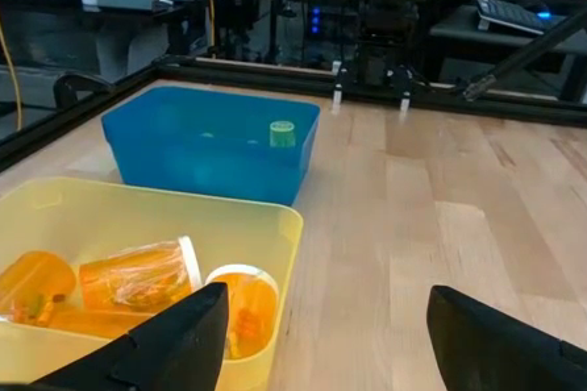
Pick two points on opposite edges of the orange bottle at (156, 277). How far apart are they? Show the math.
Physical span ≈ 7.1 cm
Opposite edges: (83, 297), (198, 267)
Span in the image = √((198 − 83)² + (297 − 267)²) = 119 px
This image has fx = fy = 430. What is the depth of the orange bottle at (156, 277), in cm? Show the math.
Distance from the camera = focal length × physical span / span in the image = 430 × 7.1 / 119 = 25.7 cm
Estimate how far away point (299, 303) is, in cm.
30.1
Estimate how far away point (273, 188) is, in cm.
38.2
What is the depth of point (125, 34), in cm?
292.4
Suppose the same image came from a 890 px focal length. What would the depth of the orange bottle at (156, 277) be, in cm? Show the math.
Distance from the camera = focal length × physical span / span in the image = 890 × 7.1 / 119 = 53.1 cm
